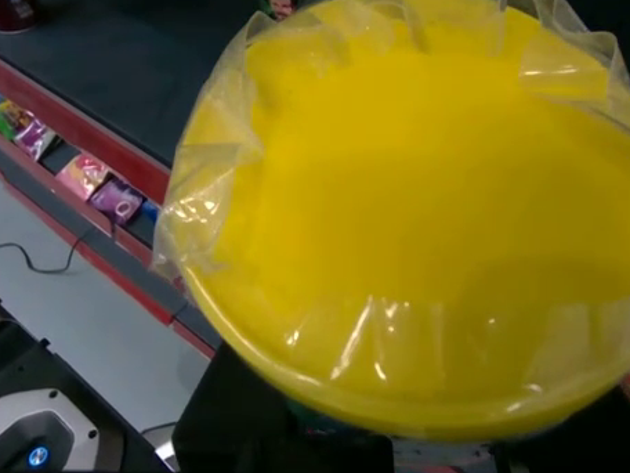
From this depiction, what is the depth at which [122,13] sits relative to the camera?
588 millimetres

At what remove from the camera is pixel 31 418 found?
0.435 m

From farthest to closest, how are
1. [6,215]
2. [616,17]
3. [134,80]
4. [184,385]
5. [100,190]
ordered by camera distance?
[6,215], [184,385], [100,190], [134,80], [616,17]

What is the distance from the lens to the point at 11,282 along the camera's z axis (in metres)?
1.491

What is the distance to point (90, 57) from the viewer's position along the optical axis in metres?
0.541

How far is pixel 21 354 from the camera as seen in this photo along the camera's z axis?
0.482 meters

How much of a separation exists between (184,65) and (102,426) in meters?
0.378

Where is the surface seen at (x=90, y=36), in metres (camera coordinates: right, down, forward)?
(-0.267, -0.239, 0.564)

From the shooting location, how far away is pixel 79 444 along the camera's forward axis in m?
0.419

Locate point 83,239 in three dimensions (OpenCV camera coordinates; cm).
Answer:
(-68.6, 1.1, 140.7)

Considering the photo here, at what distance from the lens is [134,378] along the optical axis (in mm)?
1278

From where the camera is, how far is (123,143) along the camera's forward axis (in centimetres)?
45.6

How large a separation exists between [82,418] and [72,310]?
1104 mm

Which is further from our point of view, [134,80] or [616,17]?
[134,80]

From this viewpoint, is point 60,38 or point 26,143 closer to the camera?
point 60,38

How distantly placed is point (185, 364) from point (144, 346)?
5.56 inches

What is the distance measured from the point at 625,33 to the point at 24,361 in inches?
25.36

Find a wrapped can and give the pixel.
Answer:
[428,227]
